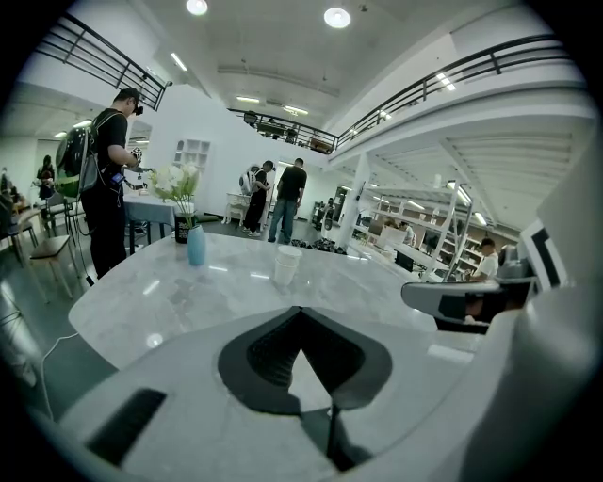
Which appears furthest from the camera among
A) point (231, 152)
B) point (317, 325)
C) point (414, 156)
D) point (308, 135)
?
point (308, 135)

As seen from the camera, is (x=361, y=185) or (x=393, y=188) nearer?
(x=393, y=188)

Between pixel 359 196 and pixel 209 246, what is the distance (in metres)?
3.062

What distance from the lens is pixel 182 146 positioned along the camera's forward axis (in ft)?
8.030

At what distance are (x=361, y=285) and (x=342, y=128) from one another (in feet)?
19.374

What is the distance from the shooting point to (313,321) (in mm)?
85

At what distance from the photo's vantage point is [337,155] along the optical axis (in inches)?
166.13

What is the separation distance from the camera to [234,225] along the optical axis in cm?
319.4

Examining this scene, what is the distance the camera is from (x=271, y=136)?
4336 mm

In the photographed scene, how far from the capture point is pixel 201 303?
26.6 centimetres

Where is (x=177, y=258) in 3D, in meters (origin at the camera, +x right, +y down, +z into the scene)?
(-0.410, 0.069, 0.381)

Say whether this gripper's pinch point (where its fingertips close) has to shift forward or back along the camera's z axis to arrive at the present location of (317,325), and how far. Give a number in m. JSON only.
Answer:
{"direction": "back", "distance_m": 0.029}

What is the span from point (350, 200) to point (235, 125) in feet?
10.899

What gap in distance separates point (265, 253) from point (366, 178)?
3.109 meters

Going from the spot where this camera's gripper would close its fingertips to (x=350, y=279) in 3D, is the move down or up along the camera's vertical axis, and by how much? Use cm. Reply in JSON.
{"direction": "down", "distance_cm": 11.9}

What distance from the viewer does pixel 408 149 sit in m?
1.973

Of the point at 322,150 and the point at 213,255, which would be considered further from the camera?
the point at 322,150

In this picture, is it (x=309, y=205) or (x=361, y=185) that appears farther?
(x=309, y=205)

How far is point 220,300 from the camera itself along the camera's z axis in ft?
0.967

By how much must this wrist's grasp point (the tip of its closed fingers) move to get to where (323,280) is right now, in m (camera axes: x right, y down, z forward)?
(0.072, 0.103, 0.400)

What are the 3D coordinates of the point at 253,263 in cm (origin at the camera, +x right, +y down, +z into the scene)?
(-17.6, 9.4, 50.5)

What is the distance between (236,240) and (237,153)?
334.0 centimetres

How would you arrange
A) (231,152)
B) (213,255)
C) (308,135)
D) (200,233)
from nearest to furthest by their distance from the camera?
(200,233), (213,255), (231,152), (308,135)

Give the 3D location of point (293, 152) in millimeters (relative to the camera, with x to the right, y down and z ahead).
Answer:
(-291, -2957, 4527)

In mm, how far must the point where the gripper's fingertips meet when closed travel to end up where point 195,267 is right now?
427

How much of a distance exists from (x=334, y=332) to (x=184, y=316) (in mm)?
315

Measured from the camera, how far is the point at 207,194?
9.888 feet
